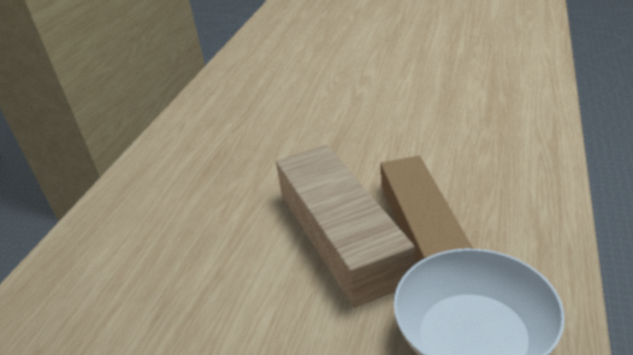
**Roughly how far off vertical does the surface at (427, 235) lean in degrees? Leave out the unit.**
90

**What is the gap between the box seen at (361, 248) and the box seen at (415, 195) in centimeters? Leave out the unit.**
1

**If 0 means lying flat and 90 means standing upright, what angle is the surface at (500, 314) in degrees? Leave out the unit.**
0

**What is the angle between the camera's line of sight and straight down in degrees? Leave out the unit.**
55

